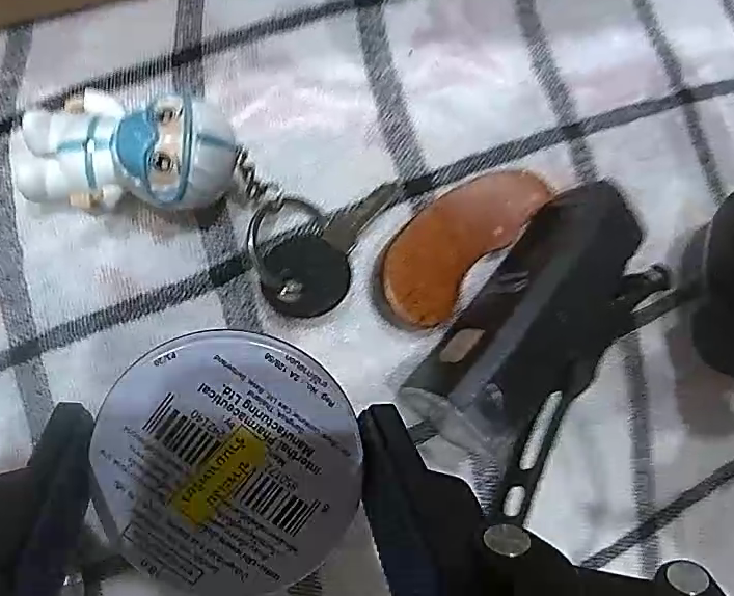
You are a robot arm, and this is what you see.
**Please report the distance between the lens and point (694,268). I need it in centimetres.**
Maybe 18.2 centimetres.

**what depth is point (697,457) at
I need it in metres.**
Roughly 0.175 metres.

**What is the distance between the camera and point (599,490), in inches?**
It's about 6.5 inches away.

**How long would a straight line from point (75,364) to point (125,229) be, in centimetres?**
Around 3.5 centimetres.

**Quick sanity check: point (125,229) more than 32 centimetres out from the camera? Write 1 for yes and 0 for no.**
0

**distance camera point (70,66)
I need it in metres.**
That's 0.149 metres.

